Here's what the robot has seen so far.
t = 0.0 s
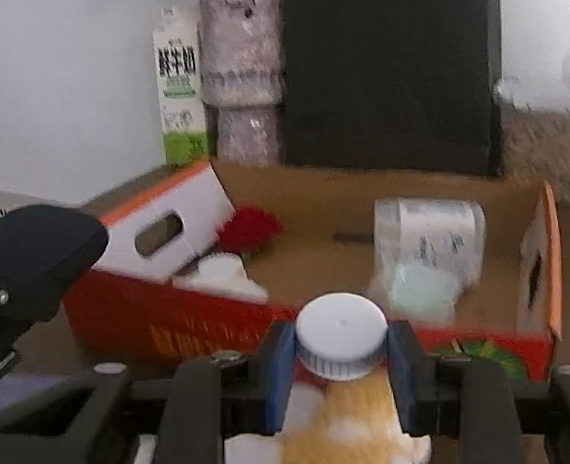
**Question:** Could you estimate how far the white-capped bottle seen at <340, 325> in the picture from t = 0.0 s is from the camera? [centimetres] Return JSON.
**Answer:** {"value_cm": 14.2}

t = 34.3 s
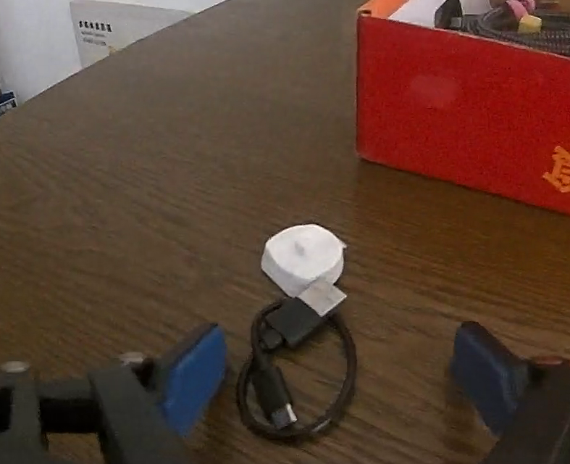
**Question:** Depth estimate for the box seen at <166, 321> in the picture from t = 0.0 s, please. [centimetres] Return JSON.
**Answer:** {"value_cm": 32.5}

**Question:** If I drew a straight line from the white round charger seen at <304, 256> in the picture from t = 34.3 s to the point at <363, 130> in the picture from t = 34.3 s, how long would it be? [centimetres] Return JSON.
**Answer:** {"value_cm": 7.7}

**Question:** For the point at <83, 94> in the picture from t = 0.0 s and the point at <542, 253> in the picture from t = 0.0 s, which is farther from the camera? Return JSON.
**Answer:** {"value": "point at <83, 94> in the picture from t = 0.0 s"}

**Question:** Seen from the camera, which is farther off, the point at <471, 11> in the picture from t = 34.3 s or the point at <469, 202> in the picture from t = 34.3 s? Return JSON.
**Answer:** {"value": "point at <471, 11> in the picture from t = 34.3 s"}

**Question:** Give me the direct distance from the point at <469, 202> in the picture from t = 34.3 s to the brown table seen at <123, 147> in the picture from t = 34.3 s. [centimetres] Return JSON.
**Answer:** {"value_cm": 17.7}

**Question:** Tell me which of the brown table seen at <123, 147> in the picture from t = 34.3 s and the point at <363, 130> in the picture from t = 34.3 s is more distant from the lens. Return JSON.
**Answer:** {"value": "brown table seen at <123, 147> in the picture from t = 34.3 s"}

